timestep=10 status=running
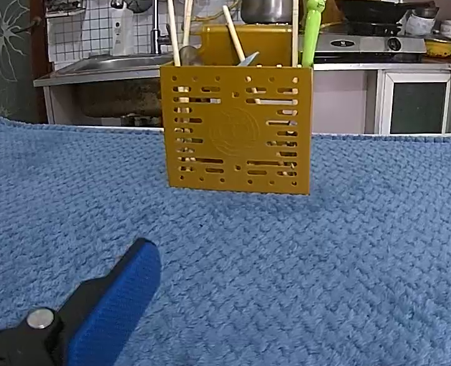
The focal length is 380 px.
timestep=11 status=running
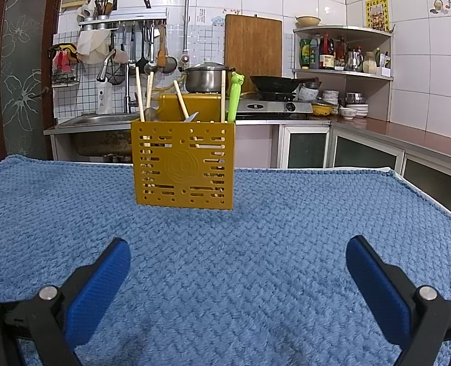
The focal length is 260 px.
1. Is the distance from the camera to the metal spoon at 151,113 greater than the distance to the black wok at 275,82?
no
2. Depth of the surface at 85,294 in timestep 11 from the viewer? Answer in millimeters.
68mm
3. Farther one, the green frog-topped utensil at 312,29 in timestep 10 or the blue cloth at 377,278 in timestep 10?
the green frog-topped utensil
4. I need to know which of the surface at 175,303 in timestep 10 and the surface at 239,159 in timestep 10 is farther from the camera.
the surface at 239,159 in timestep 10
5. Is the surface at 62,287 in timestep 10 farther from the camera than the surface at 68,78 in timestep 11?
no
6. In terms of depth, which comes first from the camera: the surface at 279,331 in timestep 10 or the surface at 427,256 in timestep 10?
the surface at 279,331 in timestep 10
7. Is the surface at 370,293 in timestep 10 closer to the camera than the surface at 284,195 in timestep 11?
yes
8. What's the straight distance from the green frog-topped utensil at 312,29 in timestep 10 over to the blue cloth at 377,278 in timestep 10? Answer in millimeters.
252mm
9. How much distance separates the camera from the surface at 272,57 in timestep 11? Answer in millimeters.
1710mm
